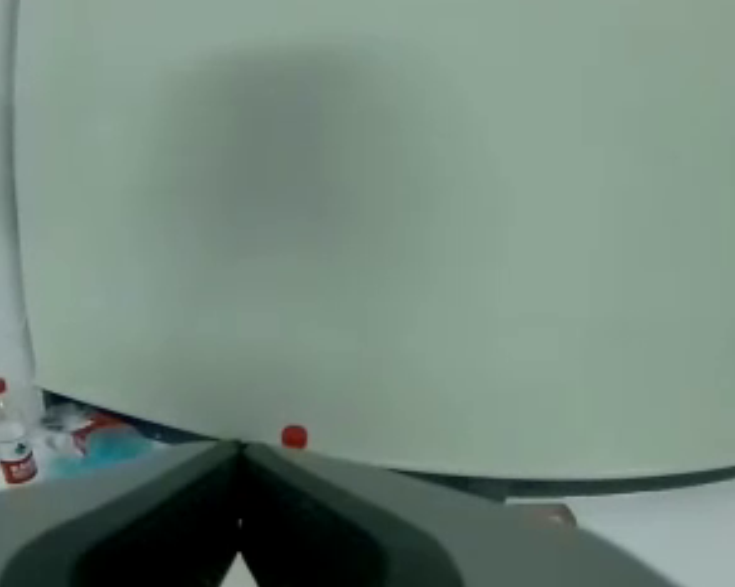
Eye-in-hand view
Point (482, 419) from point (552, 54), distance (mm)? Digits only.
485

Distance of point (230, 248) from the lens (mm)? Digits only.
509

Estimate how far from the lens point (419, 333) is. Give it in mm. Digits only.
525

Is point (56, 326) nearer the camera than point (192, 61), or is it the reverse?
point (192, 61)

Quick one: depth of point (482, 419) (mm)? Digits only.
551

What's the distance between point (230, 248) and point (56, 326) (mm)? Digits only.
418

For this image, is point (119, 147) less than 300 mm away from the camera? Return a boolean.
False

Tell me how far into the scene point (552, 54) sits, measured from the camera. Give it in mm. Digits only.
435

